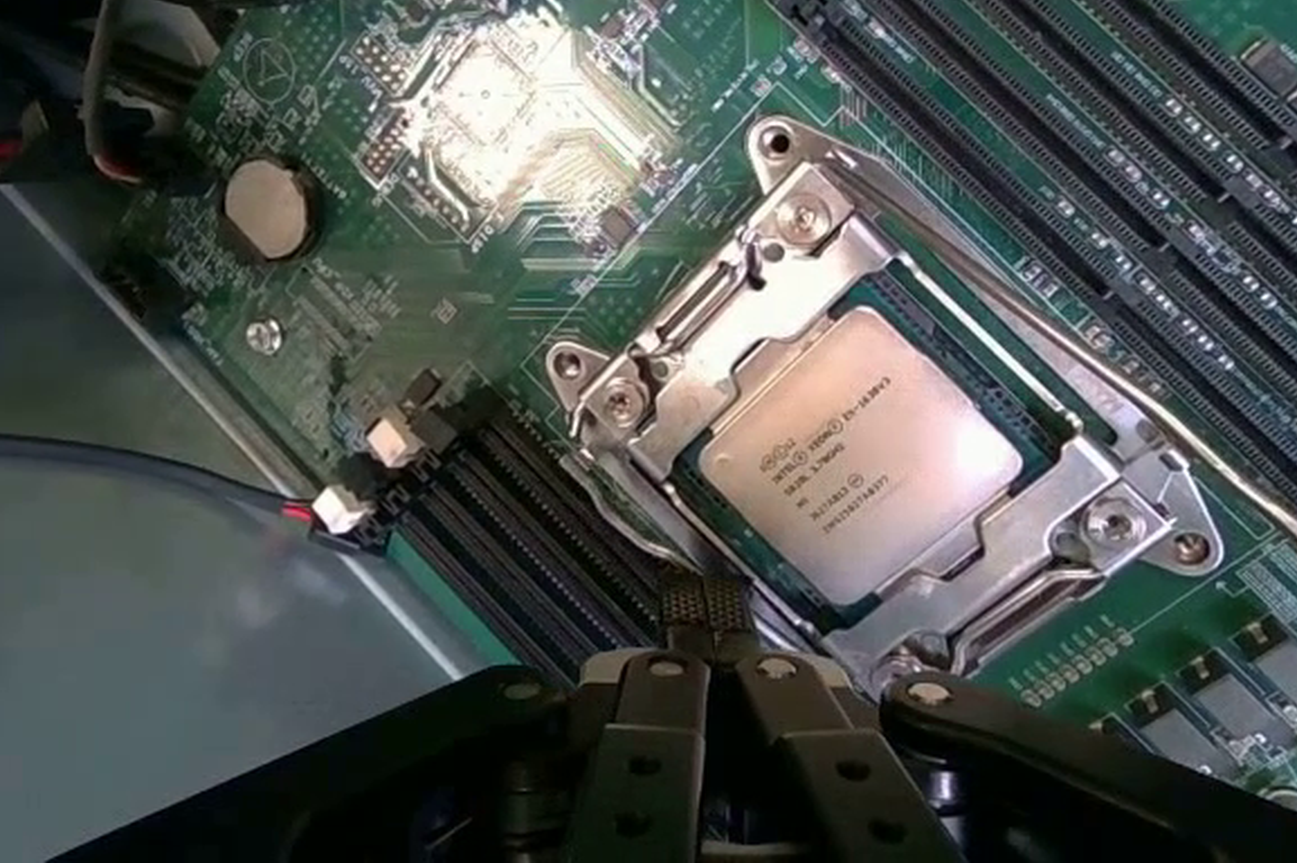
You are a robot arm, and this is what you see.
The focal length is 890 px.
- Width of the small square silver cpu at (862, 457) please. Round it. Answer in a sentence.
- My estimate is 4 cm.
